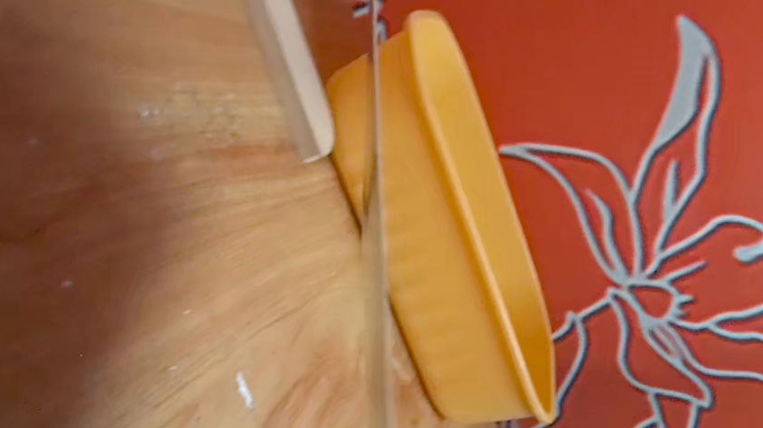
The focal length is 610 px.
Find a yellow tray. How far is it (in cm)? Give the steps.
Pixel: (464, 282)
Endpoints: (396, 36), (500, 420)
Size in the image = sqrt((500 - 396)^2 + (420 - 36)^2) = 398 px
True size ≈ 21.1 cm
Depth = focal length * true size / size in the image = 610 * 21.1 / 398 = 32.3 cm
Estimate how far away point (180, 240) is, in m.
0.21
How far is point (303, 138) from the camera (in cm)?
30.7
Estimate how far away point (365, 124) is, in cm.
32.5
